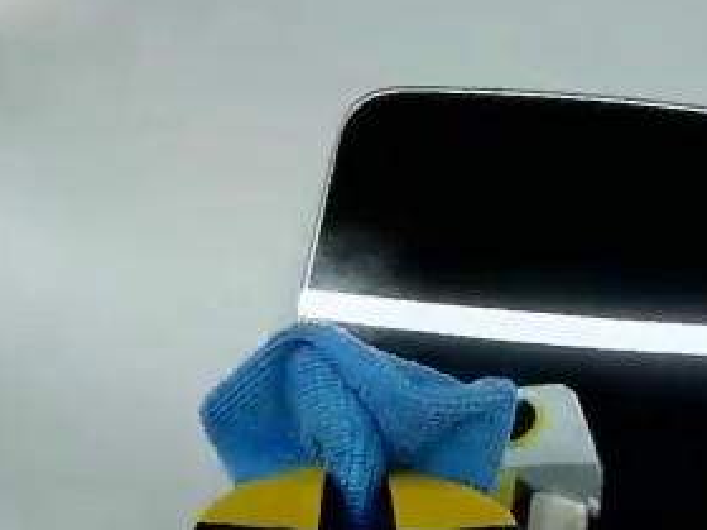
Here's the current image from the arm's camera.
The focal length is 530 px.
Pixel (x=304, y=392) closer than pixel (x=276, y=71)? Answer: yes
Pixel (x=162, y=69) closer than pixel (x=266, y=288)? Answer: no
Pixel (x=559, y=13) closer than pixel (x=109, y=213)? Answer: yes
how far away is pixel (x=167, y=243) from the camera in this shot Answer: 18.5 centimeters
